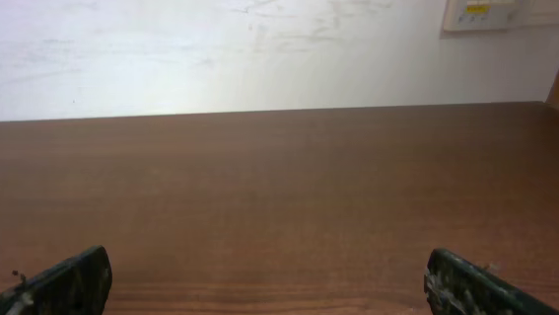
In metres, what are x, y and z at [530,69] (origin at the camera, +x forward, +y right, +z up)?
(0.619, 0.478, 0.167)

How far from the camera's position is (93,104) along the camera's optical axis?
0.596 m

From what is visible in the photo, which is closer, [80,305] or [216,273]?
[80,305]

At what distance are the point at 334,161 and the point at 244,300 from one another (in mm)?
251

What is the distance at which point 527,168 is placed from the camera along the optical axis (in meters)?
0.449

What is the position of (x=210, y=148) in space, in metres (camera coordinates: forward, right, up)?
(0.502, -0.109, 0.014)

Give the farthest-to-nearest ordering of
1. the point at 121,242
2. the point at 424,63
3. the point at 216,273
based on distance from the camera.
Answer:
1. the point at 424,63
2. the point at 121,242
3. the point at 216,273

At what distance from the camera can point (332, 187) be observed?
0.415 m

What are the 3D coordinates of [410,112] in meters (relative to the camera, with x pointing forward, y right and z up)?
(0.616, 0.248, 0.086)

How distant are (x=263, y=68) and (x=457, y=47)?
35.6 cm

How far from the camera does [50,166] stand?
459 mm

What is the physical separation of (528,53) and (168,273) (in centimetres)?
71.0

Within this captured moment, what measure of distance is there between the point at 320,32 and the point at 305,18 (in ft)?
0.121

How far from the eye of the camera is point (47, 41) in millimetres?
534

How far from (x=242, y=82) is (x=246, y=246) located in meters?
0.354

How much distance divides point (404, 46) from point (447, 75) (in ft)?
0.352

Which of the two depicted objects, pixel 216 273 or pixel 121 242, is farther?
pixel 121 242

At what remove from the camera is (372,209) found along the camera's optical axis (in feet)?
1.235

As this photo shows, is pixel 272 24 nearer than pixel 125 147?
No

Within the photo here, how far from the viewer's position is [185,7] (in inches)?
20.58

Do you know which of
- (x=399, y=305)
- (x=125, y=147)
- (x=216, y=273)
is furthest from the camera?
(x=125, y=147)

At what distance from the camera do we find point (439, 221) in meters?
0.358

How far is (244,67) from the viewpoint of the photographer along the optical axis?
0.580 meters
